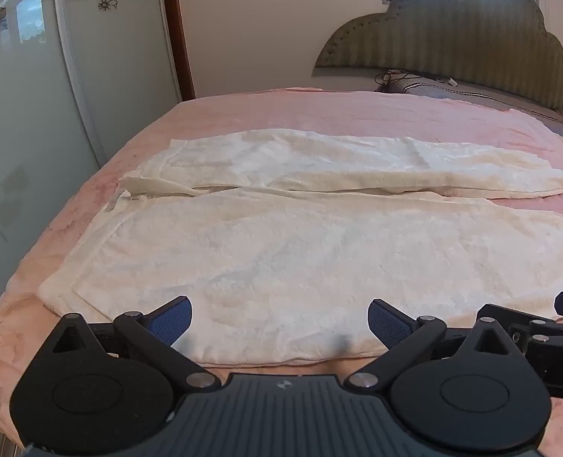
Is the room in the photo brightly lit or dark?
Brightly lit
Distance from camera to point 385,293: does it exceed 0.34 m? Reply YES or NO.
NO
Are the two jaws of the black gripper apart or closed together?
The gripper's two jaws are apart.
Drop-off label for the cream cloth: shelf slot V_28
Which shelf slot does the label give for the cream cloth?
The label gives shelf slot V_28 for the cream cloth.
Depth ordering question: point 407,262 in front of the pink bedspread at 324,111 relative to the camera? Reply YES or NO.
YES
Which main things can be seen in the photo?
Bed, cream cloth, pink bed cover, headboard, cable, black gripper, cabinet
